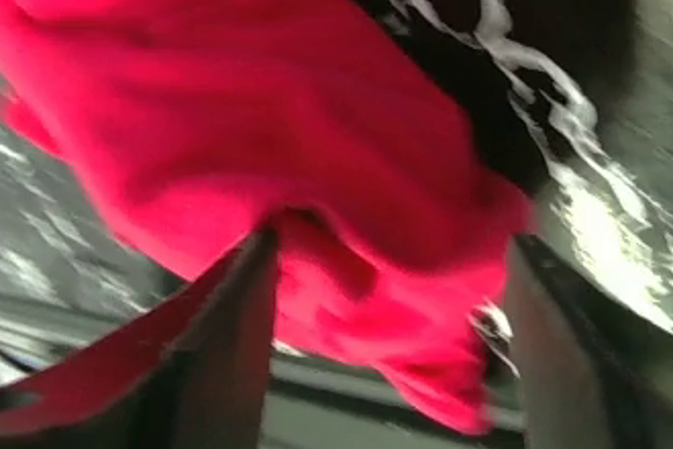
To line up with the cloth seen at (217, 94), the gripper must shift left.
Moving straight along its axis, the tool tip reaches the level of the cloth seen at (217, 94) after 38 millimeters.
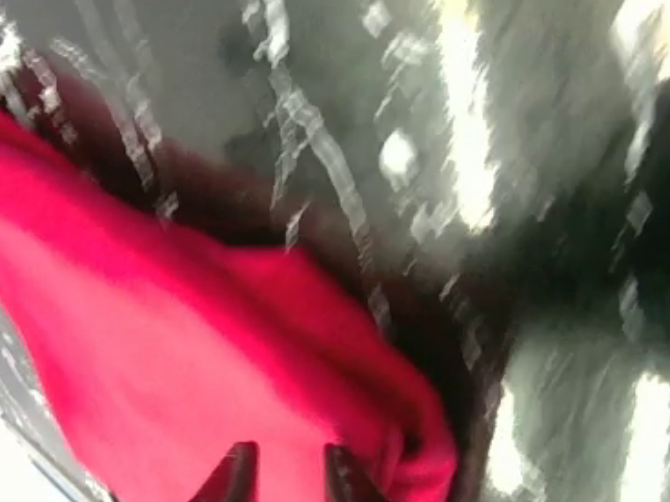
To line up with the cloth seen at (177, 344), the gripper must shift left.
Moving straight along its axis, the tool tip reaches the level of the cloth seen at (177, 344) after 37 millimeters.
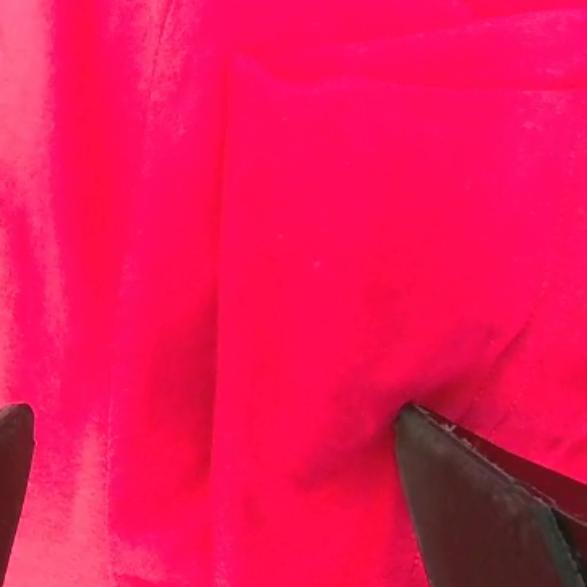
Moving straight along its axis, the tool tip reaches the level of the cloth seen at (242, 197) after 32 millimeters.
